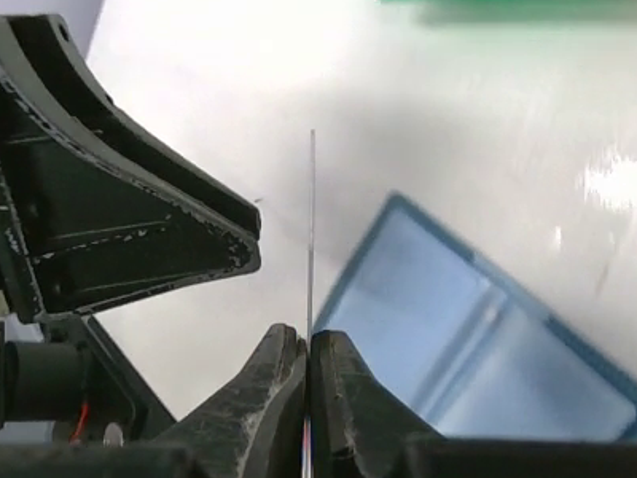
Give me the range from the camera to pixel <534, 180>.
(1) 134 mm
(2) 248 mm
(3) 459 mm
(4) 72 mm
(2) 248 mm
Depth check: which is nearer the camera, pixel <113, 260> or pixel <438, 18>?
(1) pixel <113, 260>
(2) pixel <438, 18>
(1) pixel <113, 260>
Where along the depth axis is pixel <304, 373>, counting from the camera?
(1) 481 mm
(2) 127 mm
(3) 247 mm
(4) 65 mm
(2) 127 mm
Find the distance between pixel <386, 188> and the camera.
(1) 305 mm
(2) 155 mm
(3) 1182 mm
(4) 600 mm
(1) 305 mm
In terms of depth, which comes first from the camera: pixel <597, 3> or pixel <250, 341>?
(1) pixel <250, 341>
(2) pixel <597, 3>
(2) pixel <597, 3>
